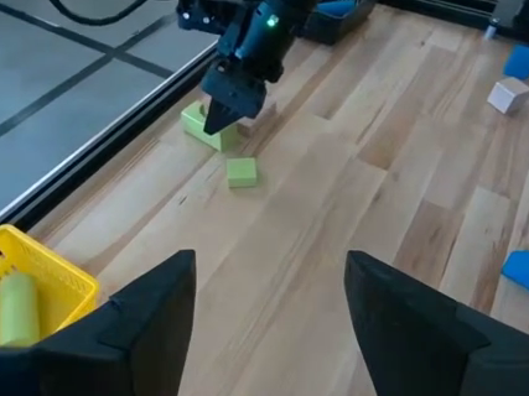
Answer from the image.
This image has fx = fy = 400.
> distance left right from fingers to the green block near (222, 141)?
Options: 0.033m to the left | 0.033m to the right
0.033m to the left
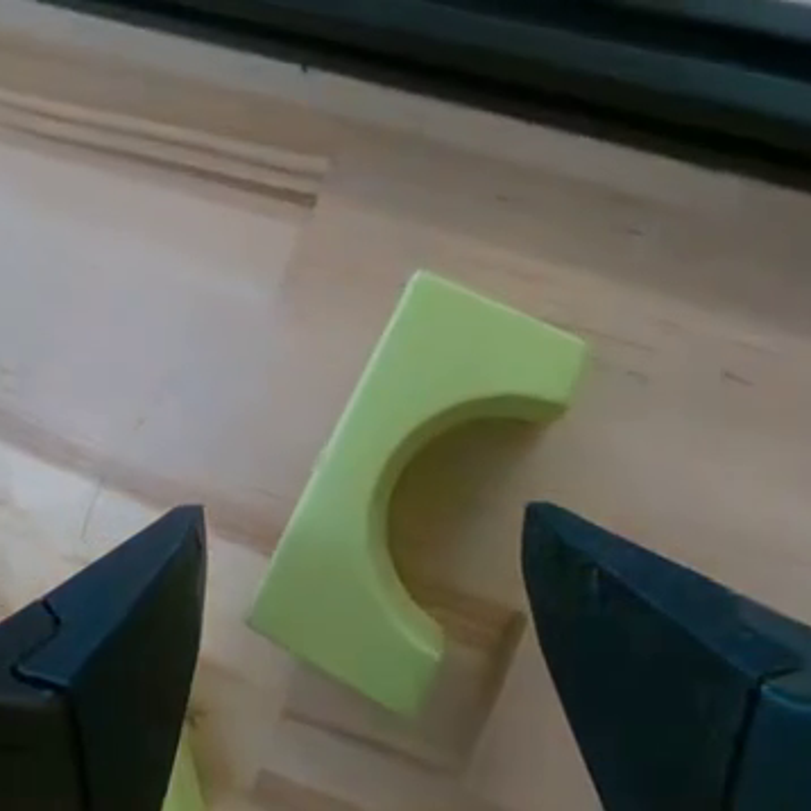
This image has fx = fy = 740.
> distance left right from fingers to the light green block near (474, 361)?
0.015m to the right
